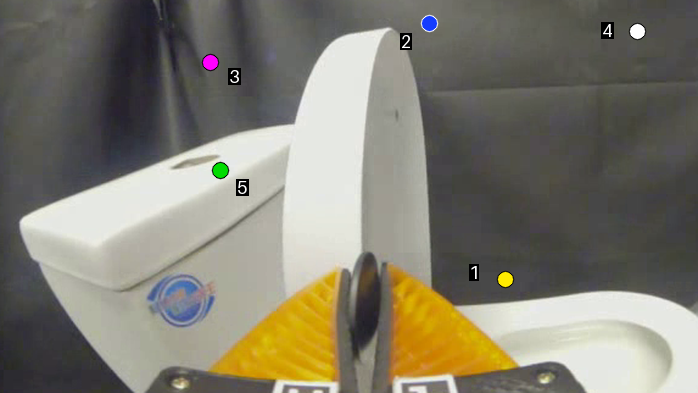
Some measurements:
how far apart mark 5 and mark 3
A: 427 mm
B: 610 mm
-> A
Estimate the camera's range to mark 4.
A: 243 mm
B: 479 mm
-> B
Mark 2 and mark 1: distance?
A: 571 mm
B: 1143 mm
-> A
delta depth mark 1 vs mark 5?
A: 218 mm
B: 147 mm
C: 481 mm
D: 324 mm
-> C
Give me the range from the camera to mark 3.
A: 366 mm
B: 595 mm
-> B
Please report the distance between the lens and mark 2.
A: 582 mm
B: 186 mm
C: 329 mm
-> A
